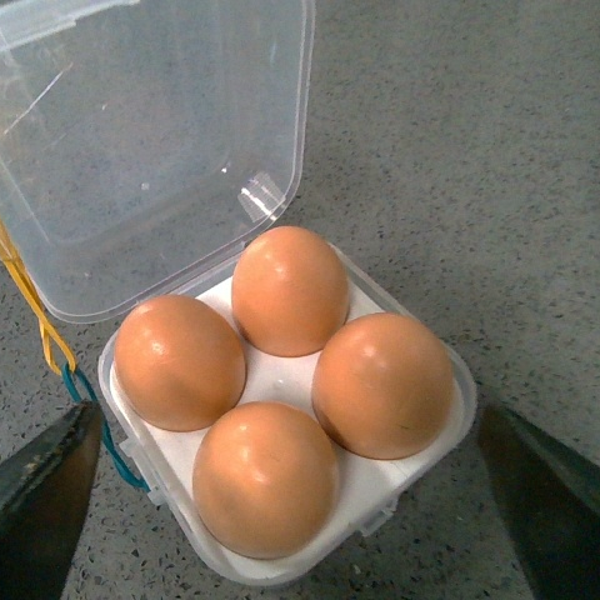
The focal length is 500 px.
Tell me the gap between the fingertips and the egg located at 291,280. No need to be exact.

Roughly 3 in

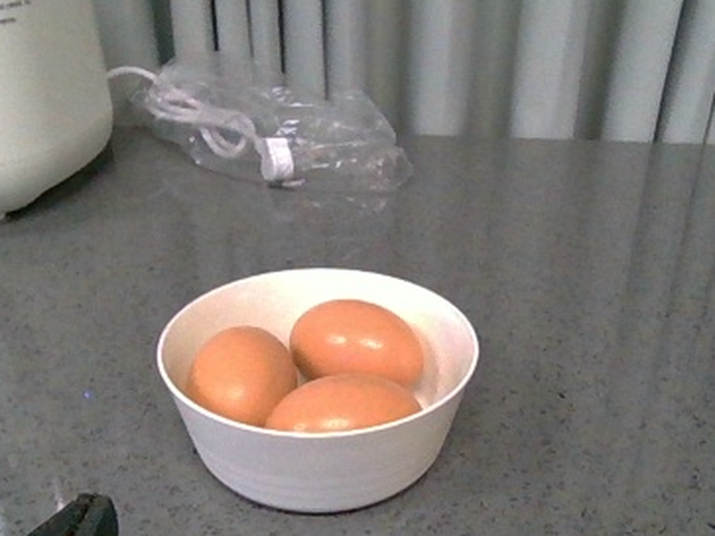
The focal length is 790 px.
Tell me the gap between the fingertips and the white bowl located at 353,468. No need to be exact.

Roughly 6 in

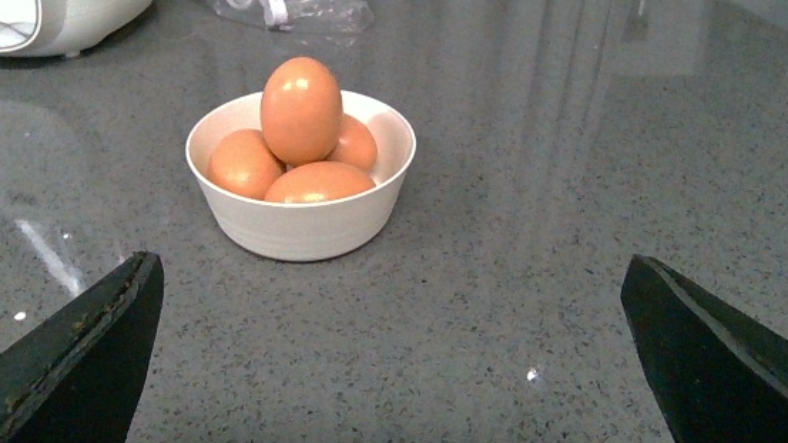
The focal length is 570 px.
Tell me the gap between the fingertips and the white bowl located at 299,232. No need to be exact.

Roughly 6 in

